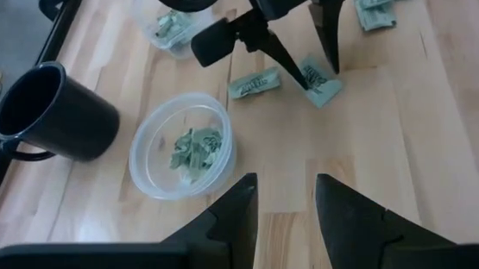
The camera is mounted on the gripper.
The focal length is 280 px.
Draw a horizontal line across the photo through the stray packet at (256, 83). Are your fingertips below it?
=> Yes.
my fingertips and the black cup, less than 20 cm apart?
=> No.
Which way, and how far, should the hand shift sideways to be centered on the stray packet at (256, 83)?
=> Left by 1.7 cm.
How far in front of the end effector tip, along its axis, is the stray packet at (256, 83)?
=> Approx. 22.1 cm.
